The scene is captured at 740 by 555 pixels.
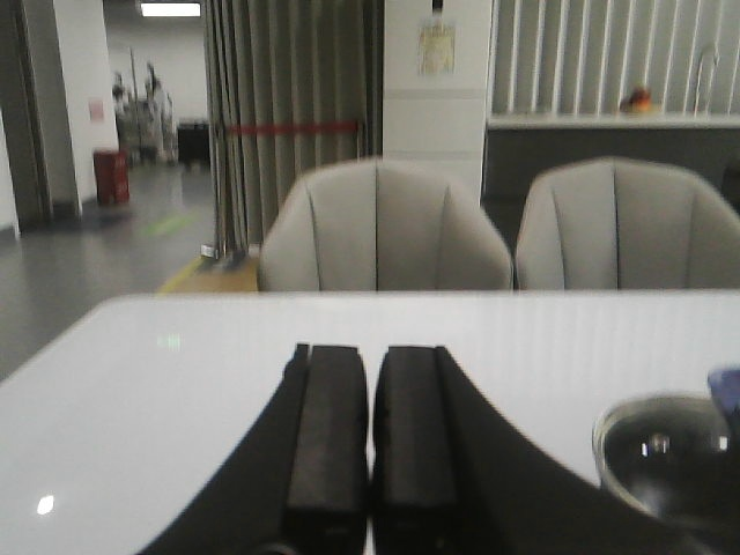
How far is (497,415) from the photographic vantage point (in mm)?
90

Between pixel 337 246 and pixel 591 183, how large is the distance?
1.807ft

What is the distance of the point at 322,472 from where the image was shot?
0.080 m

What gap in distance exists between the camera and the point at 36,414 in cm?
54.1

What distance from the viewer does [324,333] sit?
730 millimetres

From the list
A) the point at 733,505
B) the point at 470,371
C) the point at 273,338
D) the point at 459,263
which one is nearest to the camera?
the point at 733,505

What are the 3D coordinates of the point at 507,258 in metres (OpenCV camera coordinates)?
(0.258, 0.013, 1.077)

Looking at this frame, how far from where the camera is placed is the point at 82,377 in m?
0.595

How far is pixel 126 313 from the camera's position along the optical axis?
2.457 ft

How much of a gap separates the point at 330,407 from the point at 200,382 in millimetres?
553

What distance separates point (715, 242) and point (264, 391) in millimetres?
954

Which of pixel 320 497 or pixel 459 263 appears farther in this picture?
pixel 459 263

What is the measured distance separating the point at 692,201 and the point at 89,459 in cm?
114.6

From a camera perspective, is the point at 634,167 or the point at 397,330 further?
the point at 634,167

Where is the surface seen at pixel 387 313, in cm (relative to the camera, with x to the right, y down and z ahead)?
(2.4, 8.8, 80.2)

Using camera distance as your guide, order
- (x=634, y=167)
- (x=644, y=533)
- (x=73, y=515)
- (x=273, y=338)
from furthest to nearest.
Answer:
(x=634, y=167) > (x=273, y=338) > (x=73, y=515) > (x=644, y=533)

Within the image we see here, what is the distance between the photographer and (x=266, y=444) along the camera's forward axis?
8.4cm

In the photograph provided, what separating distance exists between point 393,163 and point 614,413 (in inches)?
35.16

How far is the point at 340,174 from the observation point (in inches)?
46.17

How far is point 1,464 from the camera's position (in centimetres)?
47.4

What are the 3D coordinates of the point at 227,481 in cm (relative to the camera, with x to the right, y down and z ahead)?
(-1.9, 3.1, 7.6)

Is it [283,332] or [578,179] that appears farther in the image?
[578,179]

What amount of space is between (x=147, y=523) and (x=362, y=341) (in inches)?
13.55
